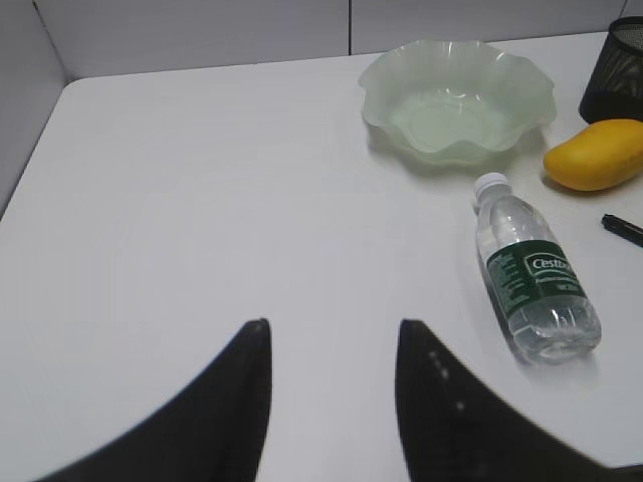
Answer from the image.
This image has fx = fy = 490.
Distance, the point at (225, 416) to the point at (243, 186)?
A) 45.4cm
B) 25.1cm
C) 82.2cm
A

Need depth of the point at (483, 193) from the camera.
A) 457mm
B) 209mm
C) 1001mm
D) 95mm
A

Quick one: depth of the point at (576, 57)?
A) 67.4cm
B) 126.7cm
A

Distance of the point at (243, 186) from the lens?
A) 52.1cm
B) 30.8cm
A

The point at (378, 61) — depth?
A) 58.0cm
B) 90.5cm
A

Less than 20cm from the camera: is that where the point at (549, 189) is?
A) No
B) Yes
A

